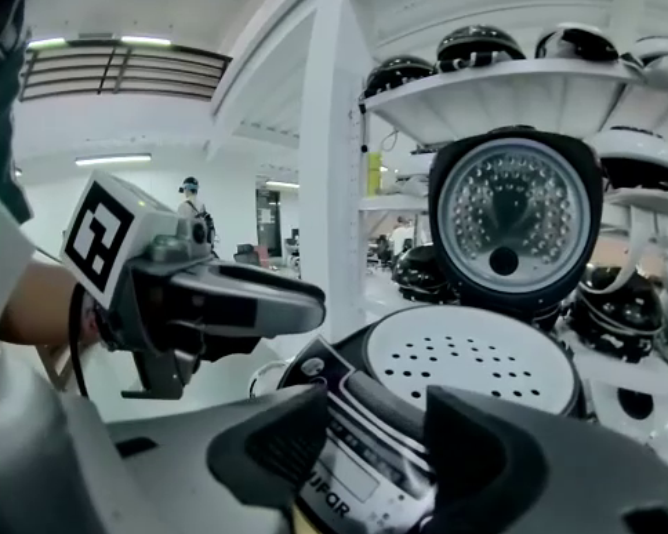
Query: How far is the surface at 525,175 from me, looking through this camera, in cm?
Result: Its depth is about 21.0 cm.
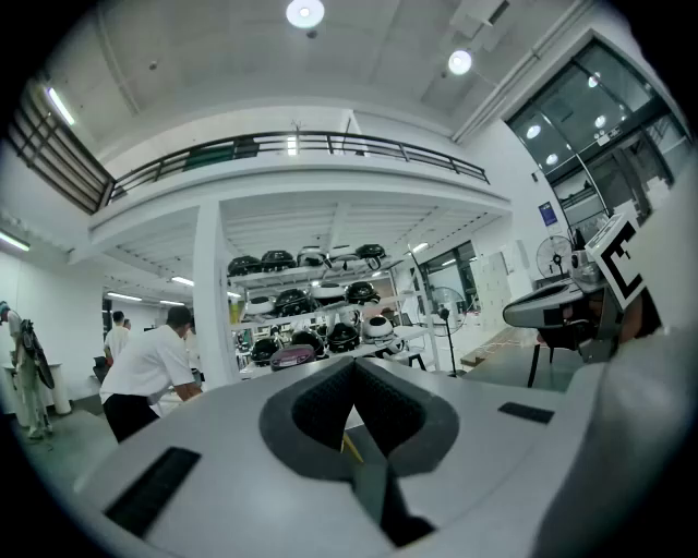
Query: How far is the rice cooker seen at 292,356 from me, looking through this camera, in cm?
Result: Its depth is about 80.0 cm.
